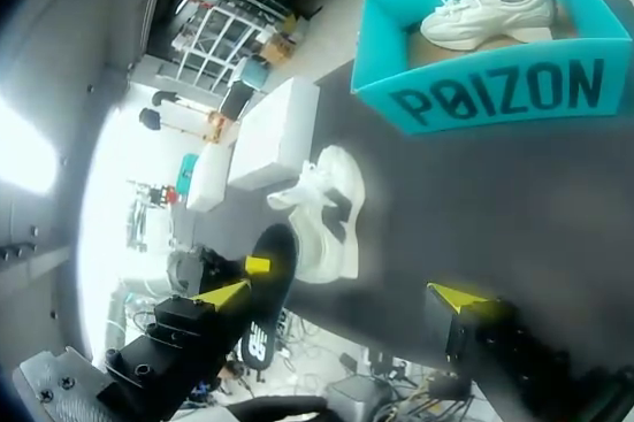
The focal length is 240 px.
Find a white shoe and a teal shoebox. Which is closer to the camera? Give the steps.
White shoe: pixel (331, 184), depth ≈ 47.1 cm
Teal shoebox: pixel (426, 98), depth ≈ 30.8 cm
Compare the depths: 30.8 < 47.1
Answer: teal shoebox
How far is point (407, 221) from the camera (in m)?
0.407
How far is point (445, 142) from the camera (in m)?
0.383
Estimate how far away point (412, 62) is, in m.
0.455
